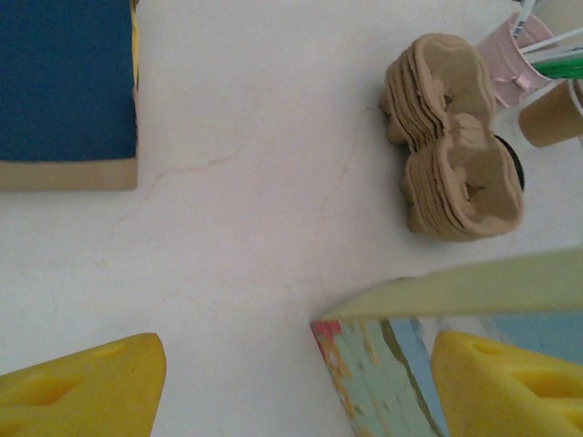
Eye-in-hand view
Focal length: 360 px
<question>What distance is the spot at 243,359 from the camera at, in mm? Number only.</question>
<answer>291</answer>
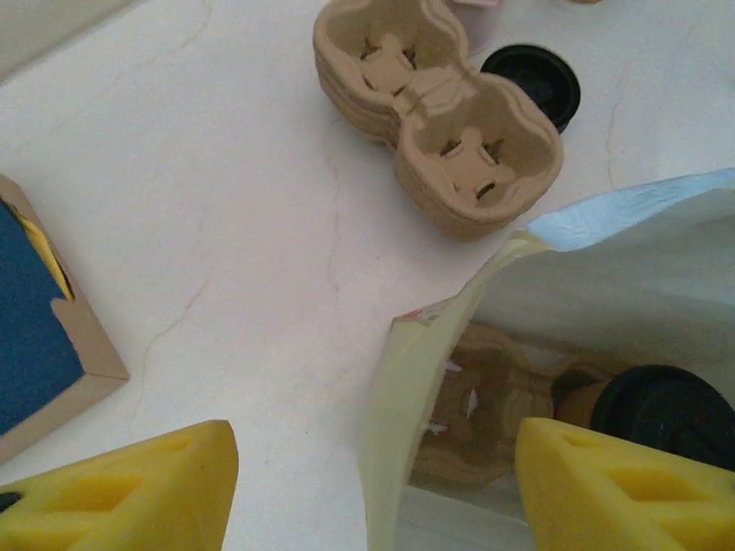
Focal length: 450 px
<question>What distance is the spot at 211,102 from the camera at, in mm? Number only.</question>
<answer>422</answer>
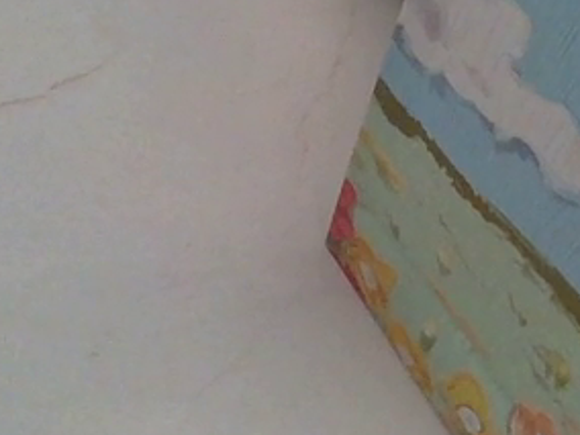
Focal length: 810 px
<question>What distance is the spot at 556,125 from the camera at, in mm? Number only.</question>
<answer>212</answer>
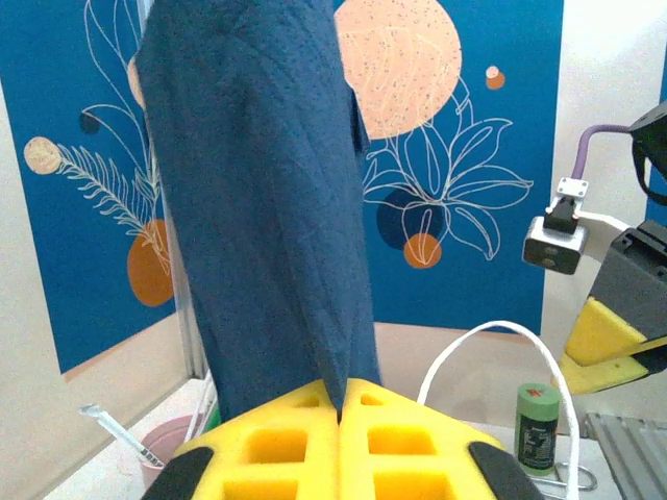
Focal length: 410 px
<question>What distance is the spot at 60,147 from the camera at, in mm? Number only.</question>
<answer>575</answer>
